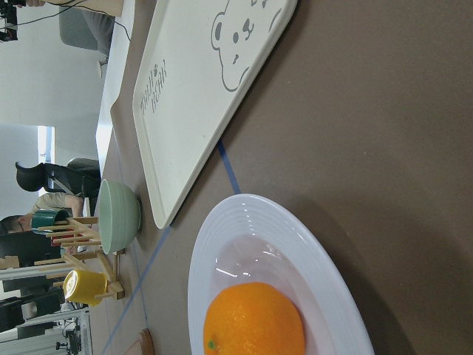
Q: depth check: the pale green round bowl vs the yellow cup, which is farther
A: The yellow cup
Q: Set the gripper width for the yellow cup: how wide is it?
A: 0.091 metres
Q: Depth to the orange, please.
A: 0.211 metres
